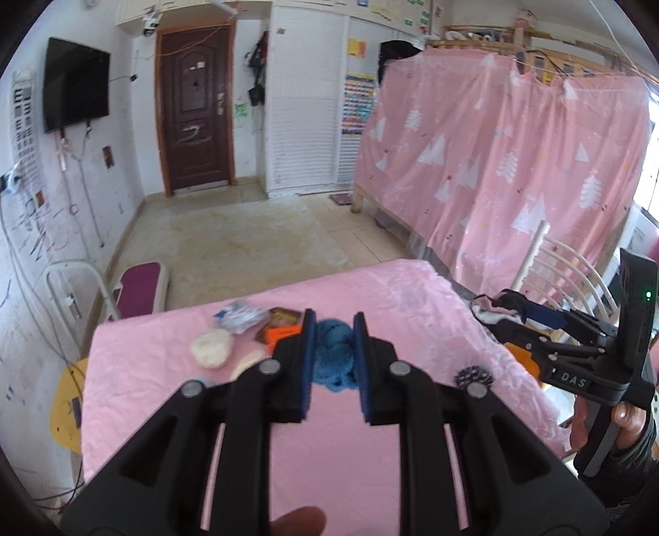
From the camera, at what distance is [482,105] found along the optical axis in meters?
1.062

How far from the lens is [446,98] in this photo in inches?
49.85

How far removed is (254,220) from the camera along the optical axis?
2.119 metres

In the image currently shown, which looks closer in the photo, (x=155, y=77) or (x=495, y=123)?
(x=495, y=123)

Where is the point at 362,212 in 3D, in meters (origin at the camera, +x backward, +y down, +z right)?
(-2.353, -0.450, 0.273)

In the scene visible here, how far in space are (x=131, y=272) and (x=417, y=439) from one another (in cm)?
177.3

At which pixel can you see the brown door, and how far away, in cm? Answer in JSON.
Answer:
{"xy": [196, 110], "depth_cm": 216.0}

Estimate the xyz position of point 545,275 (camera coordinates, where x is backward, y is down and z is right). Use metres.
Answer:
(-0.862, 0.068, 0.978)

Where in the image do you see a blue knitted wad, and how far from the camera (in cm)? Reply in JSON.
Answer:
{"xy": [335, 354], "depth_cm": 10.7}

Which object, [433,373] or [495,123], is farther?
[495,123]

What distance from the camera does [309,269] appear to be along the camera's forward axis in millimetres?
1643

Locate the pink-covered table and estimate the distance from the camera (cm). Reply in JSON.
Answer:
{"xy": [371, 297], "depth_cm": 36.9}

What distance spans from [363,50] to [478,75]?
1.547 meters

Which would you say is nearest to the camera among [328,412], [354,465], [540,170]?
[354,465]

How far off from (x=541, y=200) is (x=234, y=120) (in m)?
2.891

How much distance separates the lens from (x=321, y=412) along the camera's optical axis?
23.0cm

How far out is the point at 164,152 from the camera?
7.206 ft

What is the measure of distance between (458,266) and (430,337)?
1147mm

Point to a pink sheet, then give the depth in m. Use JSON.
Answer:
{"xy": [515, 156], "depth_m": 0.997}

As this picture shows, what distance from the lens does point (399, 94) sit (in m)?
1.589

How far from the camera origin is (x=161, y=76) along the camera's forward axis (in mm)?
1689
